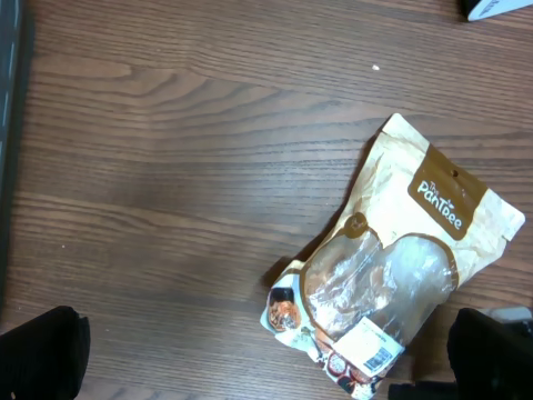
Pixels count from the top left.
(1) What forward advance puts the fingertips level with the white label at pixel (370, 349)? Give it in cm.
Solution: Roughly 15 centimetres
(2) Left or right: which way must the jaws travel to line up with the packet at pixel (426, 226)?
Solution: Right
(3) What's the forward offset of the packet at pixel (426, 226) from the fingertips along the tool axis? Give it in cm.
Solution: Roughly 20 centimetres
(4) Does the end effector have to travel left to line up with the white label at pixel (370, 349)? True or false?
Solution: False
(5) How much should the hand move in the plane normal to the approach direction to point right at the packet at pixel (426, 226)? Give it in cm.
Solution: Right 14 centimetres; down 8 centimetres
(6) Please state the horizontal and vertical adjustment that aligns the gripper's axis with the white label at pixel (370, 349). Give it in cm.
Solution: Right 10 centimetres; down 18 centimetres
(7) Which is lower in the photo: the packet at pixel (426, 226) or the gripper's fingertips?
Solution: The gripper's fingertips
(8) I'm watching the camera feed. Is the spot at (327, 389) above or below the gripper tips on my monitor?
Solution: Below
